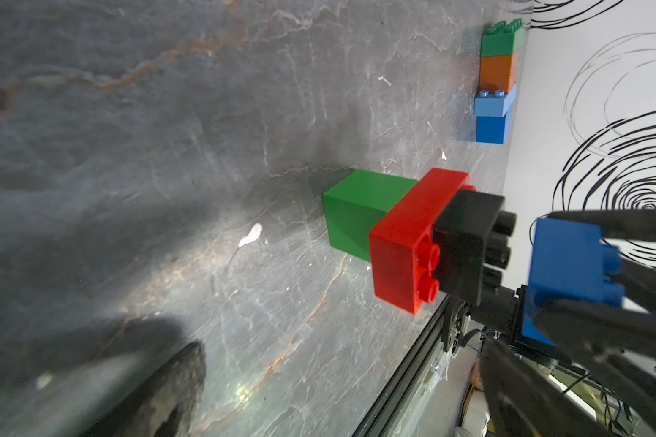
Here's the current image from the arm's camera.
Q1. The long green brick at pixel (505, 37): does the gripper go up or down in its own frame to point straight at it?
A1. up

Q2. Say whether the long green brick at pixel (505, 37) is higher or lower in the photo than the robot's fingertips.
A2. higher

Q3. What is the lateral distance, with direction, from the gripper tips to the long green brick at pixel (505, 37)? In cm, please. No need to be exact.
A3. right 17 cm

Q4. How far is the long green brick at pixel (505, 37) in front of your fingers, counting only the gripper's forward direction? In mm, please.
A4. 270 mm

